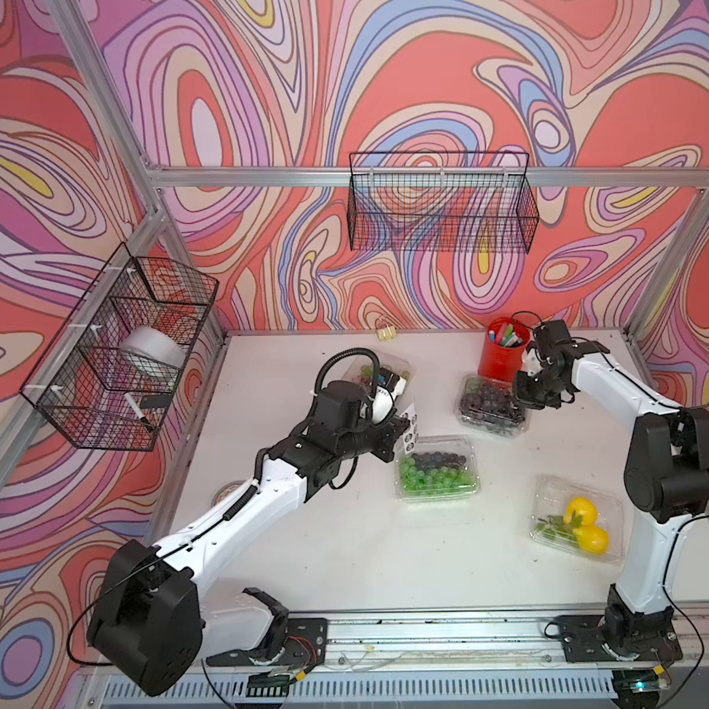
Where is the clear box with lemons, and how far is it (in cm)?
(563, 518), 84.9 cm
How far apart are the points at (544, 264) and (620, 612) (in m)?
0.783
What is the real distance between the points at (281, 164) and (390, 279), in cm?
37.2
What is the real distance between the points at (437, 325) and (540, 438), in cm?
44.5
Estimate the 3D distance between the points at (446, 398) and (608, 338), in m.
0.512
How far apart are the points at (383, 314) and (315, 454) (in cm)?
67.3
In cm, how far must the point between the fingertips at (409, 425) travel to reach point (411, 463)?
15.3
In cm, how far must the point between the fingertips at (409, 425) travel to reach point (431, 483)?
15.6
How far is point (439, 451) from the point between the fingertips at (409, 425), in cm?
18.3
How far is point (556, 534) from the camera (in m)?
0.868
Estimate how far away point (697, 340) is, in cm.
100.0
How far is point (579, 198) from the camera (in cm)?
98.0
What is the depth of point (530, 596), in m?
0.810
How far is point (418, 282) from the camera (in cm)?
114.8
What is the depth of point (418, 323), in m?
1.261
